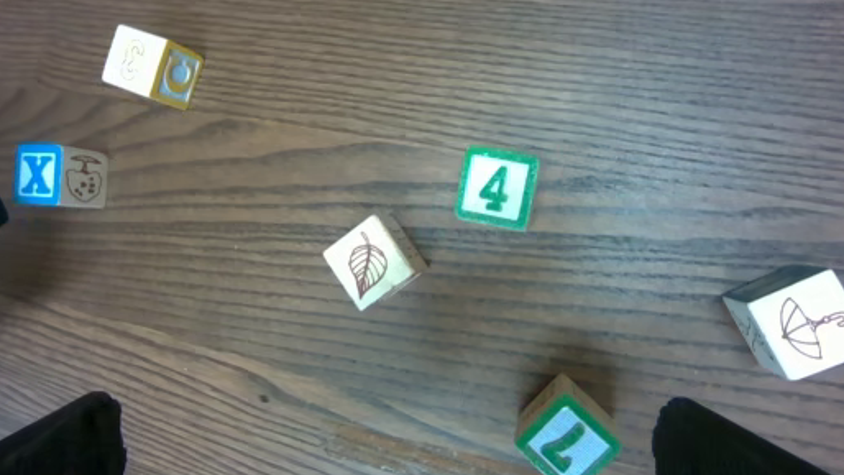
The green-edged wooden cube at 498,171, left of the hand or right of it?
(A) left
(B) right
B
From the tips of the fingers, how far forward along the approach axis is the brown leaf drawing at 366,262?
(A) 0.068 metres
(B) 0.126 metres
B
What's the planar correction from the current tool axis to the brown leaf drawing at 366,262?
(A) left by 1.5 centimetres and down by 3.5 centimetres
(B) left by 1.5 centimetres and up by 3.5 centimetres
A
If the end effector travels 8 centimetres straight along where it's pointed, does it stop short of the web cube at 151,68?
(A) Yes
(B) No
A
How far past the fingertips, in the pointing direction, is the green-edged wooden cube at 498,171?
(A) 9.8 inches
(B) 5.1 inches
B
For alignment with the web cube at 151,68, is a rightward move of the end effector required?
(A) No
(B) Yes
A
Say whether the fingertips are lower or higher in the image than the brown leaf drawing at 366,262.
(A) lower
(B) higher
A
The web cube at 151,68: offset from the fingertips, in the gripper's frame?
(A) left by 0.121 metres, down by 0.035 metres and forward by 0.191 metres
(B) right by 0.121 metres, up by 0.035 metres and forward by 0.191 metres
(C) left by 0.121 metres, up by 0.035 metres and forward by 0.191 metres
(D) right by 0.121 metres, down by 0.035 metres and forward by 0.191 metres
C
